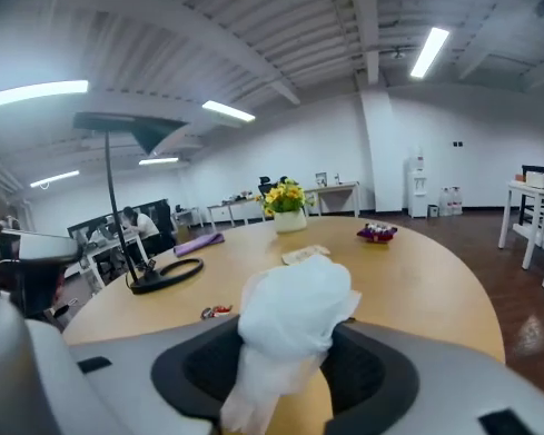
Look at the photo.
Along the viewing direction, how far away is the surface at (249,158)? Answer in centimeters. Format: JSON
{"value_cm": 438.1}
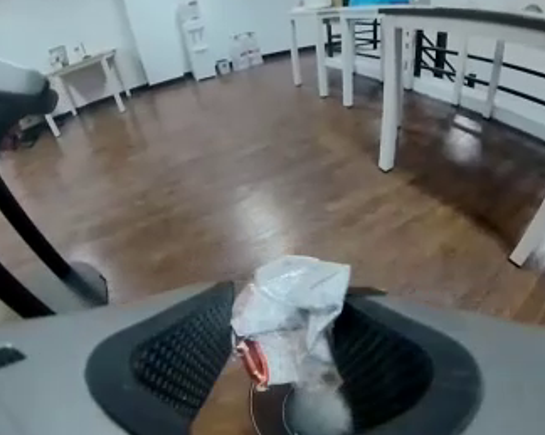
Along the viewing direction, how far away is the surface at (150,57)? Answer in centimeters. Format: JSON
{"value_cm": 289.1}
